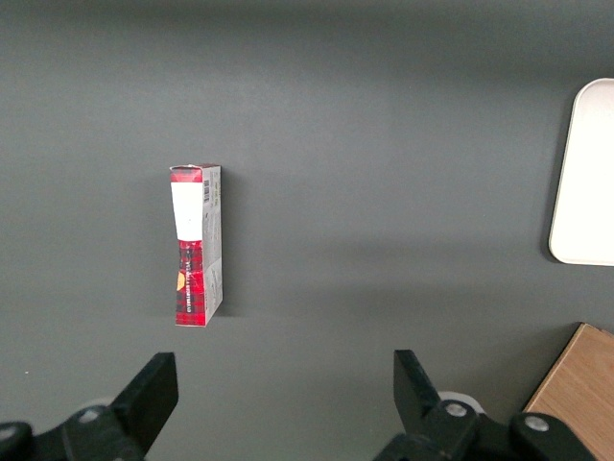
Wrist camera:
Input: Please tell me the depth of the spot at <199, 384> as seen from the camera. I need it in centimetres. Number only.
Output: 58.8
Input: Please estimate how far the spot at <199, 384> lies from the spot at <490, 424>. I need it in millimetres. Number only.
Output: 568
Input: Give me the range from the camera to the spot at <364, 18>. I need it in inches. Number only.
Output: 19.0
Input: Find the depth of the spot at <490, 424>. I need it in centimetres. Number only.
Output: 10.0
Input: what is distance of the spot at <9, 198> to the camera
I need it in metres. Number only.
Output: 0.527
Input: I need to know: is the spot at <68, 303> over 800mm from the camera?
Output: no
